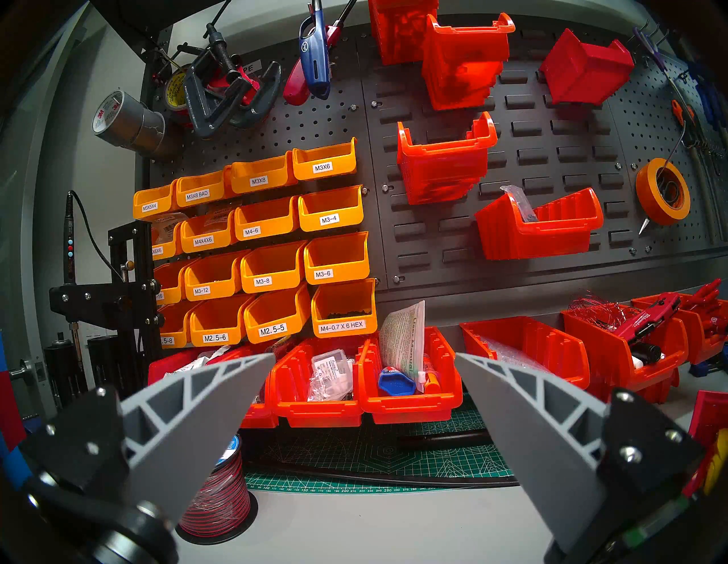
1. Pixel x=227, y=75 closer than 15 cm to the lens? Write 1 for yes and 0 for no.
0
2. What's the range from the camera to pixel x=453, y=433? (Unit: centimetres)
36.3 cm
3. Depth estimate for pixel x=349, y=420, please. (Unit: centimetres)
29.0 cm
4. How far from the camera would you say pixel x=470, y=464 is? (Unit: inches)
12.4 in
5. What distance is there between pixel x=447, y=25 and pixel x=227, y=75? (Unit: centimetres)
42.1 cm
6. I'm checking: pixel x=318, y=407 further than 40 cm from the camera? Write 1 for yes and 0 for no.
0
